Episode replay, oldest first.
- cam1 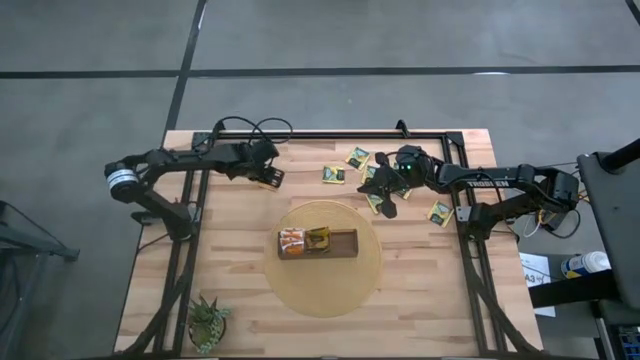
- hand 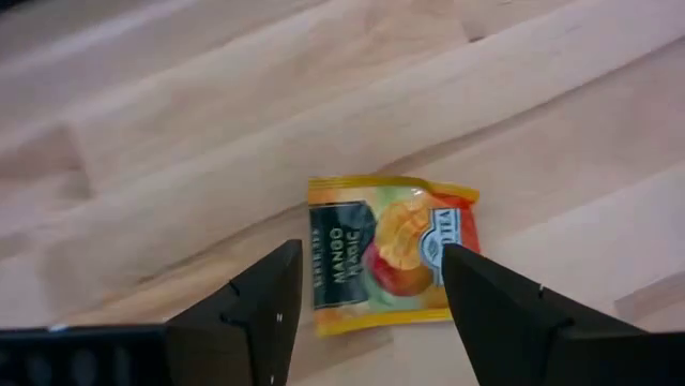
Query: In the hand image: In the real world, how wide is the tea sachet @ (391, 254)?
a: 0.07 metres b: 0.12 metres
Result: a
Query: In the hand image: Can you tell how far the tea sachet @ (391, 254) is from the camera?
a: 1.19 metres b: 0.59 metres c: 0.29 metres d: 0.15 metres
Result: d
